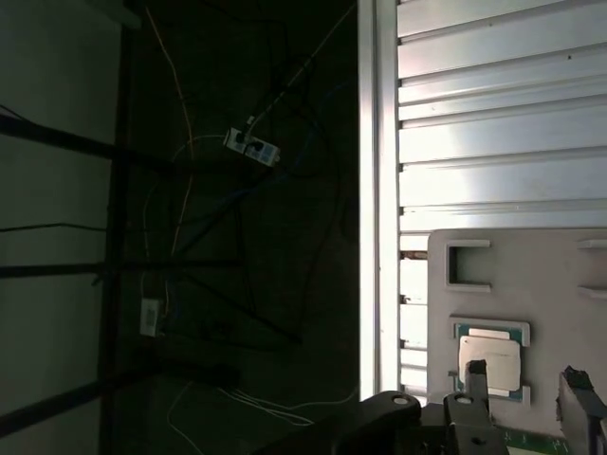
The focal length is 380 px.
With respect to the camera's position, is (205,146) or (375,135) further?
(205,146)

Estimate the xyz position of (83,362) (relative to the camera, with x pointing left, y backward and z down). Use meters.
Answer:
(0.828, -1.414, 0.486)

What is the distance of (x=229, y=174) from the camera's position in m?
1.303

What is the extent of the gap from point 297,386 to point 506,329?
1041mm

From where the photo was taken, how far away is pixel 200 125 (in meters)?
1.355

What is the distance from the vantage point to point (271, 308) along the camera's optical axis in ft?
4.043

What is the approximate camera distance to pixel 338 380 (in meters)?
1.143

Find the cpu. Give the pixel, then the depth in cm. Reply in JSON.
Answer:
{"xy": [499, 354], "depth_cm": 25.2}

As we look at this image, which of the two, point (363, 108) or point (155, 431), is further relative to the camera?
point (155, 431)

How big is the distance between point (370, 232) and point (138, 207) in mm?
1345

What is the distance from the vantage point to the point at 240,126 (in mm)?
1291

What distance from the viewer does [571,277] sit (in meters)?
0.246

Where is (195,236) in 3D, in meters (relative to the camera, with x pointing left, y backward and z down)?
(0.381, -1.351, 0.006)

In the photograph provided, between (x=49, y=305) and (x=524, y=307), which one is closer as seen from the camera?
(x=524, y=307)

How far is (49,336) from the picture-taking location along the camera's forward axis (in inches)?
50.77

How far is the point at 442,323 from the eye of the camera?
268mm

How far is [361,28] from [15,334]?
1.395 m

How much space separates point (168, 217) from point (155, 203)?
0.083 meters
